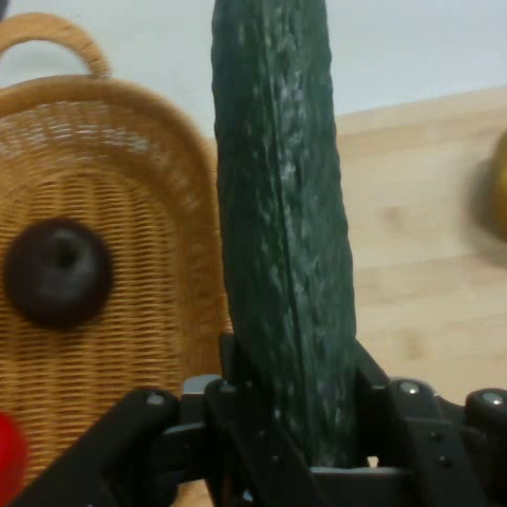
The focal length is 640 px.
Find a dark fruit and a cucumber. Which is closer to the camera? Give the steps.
Dark fruit: at (58, 271), depth ≈ 43.5 cm
Cucumber: at (287, 259), depth ≈ 14.3 cm
Depths: 14.3 < 43.5
Closer to the camera: cucumber
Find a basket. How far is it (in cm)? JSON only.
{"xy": [93, 150], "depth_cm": 53.5}
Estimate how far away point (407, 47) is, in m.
0.546
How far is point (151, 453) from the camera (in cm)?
12.6
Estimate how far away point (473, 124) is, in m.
0.507
